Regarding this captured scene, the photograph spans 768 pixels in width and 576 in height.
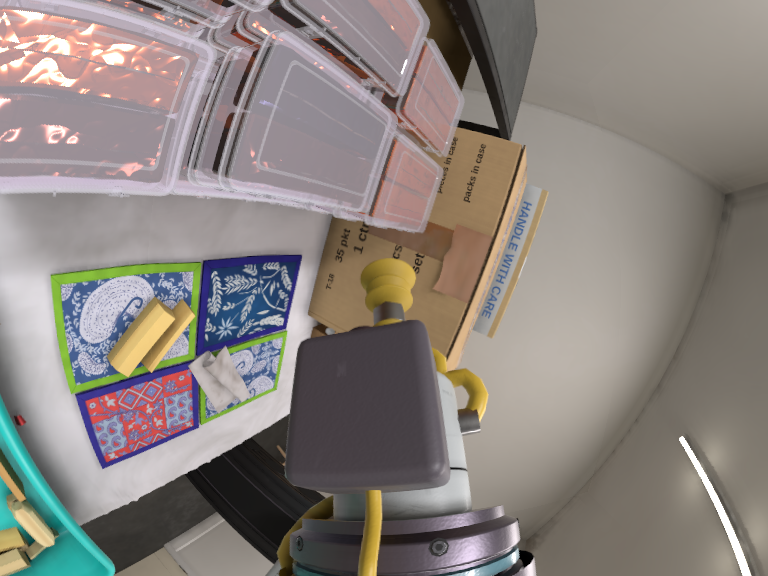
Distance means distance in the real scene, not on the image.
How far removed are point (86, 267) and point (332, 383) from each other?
0.339 m

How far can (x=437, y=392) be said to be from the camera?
0.060 m

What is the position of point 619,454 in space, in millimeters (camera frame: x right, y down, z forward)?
(1888, 1335, 1631)

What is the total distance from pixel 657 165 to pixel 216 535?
4.355m

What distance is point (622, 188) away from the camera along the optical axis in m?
1.588

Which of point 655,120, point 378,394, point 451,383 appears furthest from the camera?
point 655,120

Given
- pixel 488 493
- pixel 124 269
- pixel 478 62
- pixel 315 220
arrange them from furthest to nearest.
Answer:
pixel 488 493, pixel 315 220, pixel 478 62, pixel 124 269

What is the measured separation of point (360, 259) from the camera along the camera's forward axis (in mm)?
545

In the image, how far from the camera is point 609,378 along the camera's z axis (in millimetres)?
1770

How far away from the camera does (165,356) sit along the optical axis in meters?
0.335

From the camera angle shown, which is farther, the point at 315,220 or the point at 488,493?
the point at 488,493

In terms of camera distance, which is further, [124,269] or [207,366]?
[207,366]

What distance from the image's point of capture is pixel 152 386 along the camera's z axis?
0.326 m

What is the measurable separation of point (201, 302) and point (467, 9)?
51.9cm

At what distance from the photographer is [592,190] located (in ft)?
5.583

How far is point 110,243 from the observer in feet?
0.743

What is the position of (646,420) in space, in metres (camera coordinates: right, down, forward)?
(1.984, 1.002, 1.506)

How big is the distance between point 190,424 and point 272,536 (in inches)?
27.38

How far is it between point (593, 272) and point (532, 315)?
55.9cm

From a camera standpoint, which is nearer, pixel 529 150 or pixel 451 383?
pixel 451 383

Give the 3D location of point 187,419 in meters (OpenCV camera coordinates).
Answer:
(-0.333, 0.223, 0.402)

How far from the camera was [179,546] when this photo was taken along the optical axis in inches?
50.41

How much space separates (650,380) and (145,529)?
3.757 m
